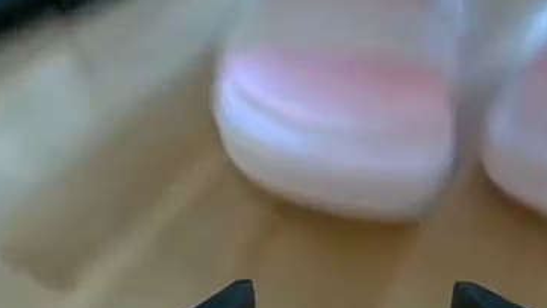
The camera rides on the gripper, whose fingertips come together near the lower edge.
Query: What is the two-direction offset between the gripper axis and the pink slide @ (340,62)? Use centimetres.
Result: 0.1 cm right, 4.7 cm up
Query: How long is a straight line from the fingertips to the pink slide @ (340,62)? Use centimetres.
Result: 11.7 cm
